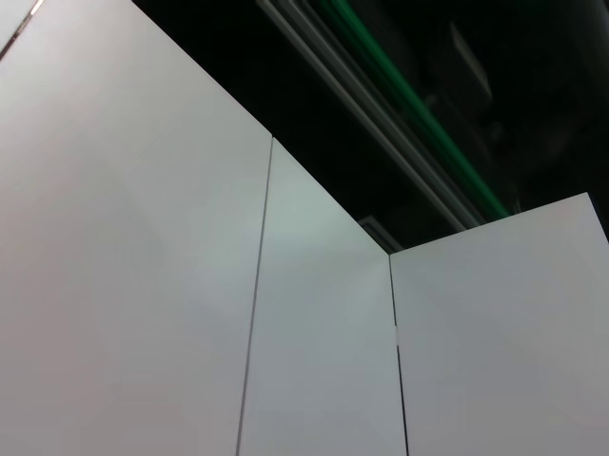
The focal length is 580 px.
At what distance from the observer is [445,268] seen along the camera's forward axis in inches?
47.12

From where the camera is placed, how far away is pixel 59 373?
481 mm

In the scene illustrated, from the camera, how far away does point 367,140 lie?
293.2cm

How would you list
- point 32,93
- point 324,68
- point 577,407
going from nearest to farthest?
point 32,93, point 577,407, point 324,68

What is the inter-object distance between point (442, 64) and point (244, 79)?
96.0cm

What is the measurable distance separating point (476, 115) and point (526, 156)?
0.42 metres

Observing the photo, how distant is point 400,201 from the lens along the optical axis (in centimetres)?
322.8

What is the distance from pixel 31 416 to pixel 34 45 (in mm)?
381

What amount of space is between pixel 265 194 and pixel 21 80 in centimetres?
40.8

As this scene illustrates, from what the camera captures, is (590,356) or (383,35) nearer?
(590,356)

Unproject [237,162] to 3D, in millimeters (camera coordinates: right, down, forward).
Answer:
(-91, -102, 868)

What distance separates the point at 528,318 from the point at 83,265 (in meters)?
0.77

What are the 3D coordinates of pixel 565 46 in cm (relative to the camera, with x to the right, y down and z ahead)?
(122.5, -84.9, 268.2)

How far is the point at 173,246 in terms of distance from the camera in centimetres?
66.7

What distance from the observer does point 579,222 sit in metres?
1.09

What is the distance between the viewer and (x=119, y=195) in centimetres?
62.5

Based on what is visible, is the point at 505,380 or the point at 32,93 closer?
the point at 32,93

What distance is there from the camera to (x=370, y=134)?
9.556 feet

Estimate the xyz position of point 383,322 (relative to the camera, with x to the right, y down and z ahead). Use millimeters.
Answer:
(161, 174, 1098)

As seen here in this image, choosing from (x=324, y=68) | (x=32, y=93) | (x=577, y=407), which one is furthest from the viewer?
(x=324, y=68)

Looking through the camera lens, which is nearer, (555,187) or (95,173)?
(95,173)

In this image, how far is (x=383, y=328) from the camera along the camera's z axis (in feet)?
3.56

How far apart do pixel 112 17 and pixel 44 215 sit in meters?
0.33
